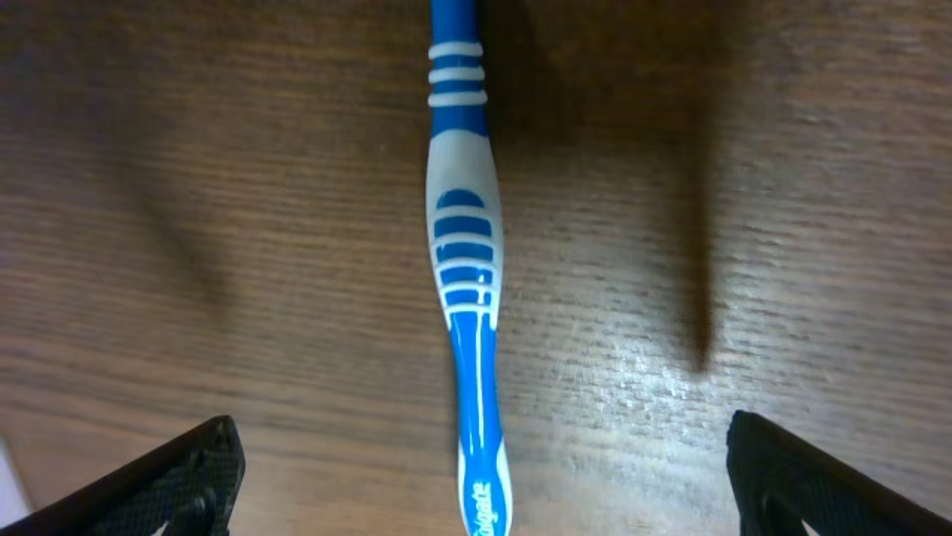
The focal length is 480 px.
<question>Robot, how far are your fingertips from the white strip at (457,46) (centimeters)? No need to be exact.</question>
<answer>7cm</answer>
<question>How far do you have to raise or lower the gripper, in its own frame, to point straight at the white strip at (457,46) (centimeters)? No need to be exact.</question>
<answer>Up by 7cm</answer>
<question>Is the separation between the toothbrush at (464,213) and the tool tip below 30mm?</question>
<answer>No</answer>
